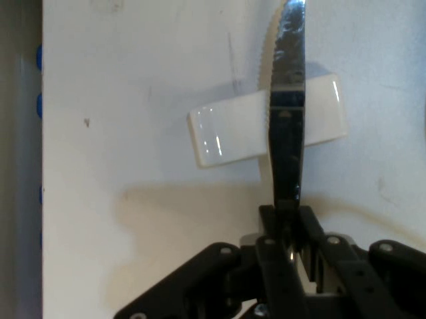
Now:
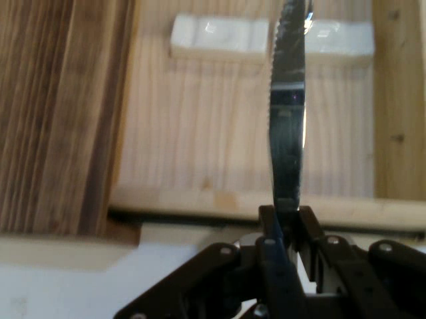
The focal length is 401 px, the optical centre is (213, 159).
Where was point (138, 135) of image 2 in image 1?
out of view
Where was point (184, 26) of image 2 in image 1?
out of view
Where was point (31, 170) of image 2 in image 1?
out of view
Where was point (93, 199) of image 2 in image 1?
out of view
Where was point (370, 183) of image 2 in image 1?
out of view
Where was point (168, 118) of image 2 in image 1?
out of view
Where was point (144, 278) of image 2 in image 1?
out of view
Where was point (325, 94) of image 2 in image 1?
out of view
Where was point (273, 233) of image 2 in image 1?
on the gripper
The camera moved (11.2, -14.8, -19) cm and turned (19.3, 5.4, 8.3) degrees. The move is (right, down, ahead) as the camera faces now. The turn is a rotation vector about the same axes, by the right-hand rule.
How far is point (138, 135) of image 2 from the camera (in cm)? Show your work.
Same point in image 1: out of view, so can't triangulate
Depth: about 44.6 cm
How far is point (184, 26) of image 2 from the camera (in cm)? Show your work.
Same point in image 1: out of view, so can't triangulate
Depth: about 45.7 cm
